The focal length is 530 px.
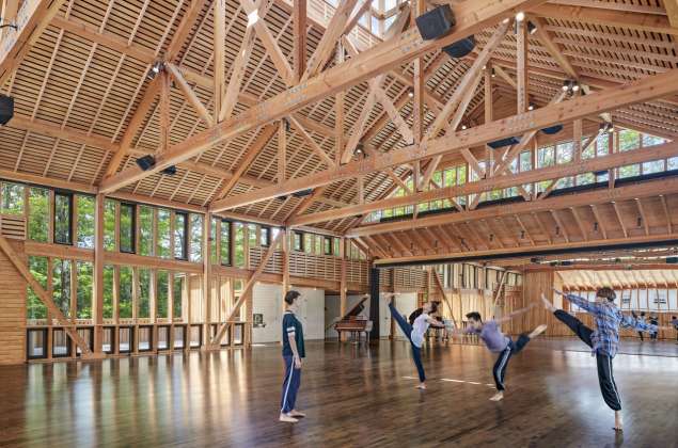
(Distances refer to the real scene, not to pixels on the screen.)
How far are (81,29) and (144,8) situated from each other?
53.5 inches

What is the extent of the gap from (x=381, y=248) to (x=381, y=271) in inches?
55.7

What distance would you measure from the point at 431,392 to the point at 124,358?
9013 millimetres

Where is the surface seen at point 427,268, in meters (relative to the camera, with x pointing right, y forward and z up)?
(4.32, 25.84, -2.16)

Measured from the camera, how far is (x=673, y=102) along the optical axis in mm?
10242

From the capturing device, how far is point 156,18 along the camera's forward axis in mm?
11648

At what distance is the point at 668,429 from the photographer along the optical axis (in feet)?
19.5

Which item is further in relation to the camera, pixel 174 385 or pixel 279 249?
pixel 279 249

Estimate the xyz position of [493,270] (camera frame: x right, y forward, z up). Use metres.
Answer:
(8.86, 30.33, -2.66)

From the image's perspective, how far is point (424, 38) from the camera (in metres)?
5.76

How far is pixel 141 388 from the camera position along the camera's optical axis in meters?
8.56

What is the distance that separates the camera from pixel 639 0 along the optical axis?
23.4 ft

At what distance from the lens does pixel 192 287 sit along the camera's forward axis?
1847cm

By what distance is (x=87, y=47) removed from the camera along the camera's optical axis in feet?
37.3

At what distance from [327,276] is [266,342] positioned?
3534mm

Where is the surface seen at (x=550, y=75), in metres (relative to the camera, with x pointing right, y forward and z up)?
(5.17, 12.95, 3.64)

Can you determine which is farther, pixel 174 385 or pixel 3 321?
pixel 3 321

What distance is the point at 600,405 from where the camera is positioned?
7.31 metres

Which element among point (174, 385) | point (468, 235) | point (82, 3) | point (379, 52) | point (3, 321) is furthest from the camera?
point (468, 235)

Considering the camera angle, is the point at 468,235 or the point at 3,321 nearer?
the point at 3,321

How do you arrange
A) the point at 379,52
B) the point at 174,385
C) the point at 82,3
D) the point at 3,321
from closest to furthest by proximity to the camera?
the point at 379,52
the point at 174,385
the point at 82,3
the point at 3,321

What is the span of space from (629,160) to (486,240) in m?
8.78

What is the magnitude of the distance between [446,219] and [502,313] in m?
15.5
